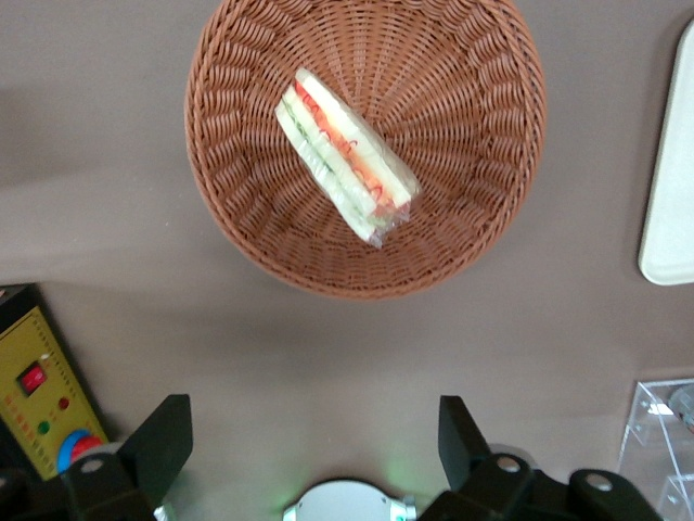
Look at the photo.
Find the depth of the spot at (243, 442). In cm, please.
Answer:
Approximately 58.3 centimetres
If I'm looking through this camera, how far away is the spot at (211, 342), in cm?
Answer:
Approximately 50.5 centimetres
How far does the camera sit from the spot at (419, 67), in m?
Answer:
Approximately 0.352 metres
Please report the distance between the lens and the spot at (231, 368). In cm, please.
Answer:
Approximately 52.3 centimetres
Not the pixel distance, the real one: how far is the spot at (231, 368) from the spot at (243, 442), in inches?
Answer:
Approximately 5.2 inches
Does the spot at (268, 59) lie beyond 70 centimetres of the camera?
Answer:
No
